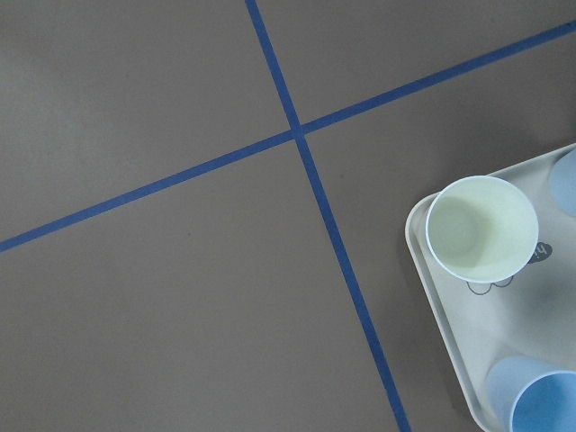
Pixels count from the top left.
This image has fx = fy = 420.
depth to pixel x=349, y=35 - 15.9 inches.
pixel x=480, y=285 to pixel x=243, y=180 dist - 9.4 inches.
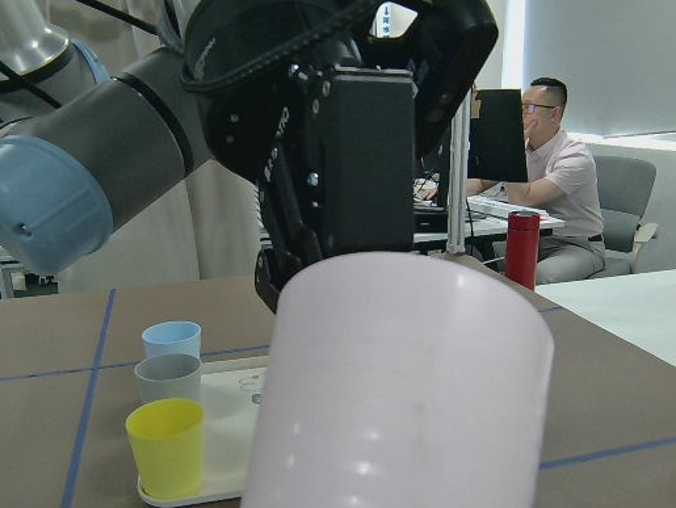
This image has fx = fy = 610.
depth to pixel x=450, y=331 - 5.9 inches.
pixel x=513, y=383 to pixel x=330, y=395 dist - 1.8 inches.
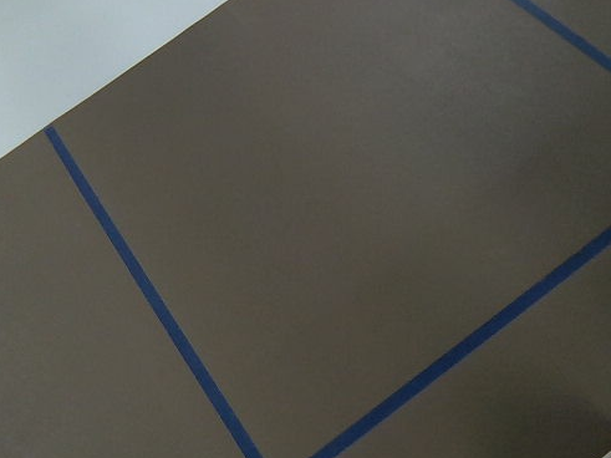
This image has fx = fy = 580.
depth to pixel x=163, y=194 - 19.5 inches.
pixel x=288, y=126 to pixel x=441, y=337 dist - 8.7 inches.
